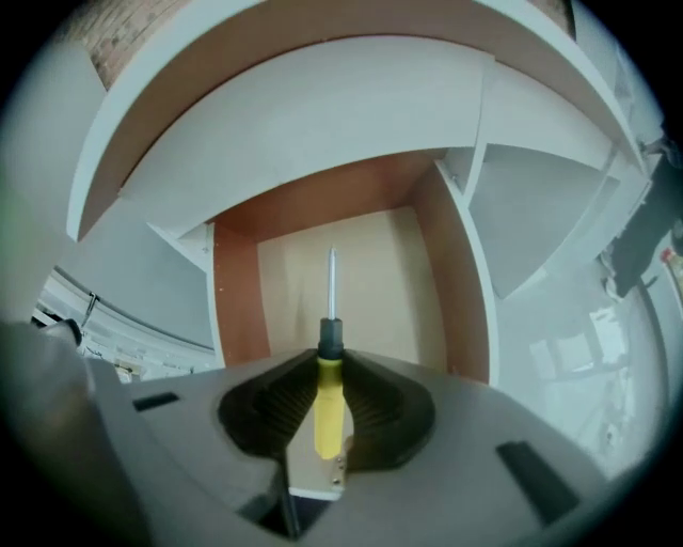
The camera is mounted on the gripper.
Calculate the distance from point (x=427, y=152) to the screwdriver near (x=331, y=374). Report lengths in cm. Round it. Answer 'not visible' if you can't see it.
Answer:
22
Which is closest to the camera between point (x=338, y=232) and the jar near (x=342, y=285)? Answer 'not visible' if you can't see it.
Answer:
not visible
